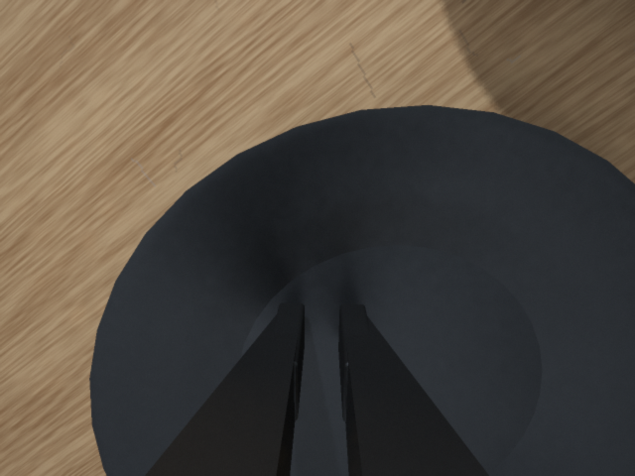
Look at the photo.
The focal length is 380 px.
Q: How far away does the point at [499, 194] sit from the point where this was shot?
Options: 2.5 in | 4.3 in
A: 4.3 in
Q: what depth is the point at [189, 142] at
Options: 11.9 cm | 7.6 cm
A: 11.9 cm
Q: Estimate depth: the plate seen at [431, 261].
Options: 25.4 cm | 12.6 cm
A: 12.6 cm
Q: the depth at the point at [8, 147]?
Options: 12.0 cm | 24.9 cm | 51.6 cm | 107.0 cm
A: 12.0 cm
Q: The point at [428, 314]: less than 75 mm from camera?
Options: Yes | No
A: No
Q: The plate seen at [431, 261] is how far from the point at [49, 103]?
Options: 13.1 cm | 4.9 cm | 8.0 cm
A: 13.1 cm
